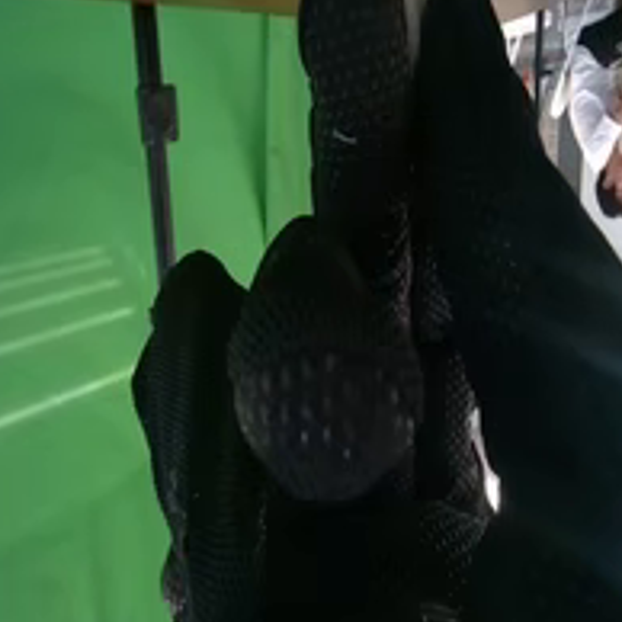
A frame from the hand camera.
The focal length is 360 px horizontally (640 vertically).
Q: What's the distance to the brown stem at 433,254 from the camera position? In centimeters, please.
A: no brown stem in this image
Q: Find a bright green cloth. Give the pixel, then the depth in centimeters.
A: 56,226, 100.0 centimeters
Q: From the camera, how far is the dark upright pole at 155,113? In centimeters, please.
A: 34.9
